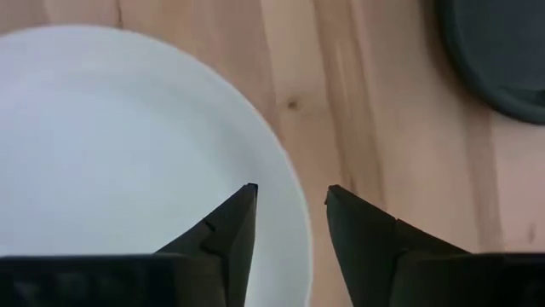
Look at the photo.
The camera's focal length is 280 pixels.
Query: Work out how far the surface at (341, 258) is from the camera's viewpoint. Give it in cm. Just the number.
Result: 9.4
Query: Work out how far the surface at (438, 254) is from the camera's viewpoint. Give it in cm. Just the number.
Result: 5.9
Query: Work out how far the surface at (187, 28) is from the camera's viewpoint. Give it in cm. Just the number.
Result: 17.0
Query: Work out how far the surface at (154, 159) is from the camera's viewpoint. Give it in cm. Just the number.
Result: 17.7
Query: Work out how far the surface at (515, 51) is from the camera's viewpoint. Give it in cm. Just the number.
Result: 16.0
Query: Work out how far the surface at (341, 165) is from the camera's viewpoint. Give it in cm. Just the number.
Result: 17.4
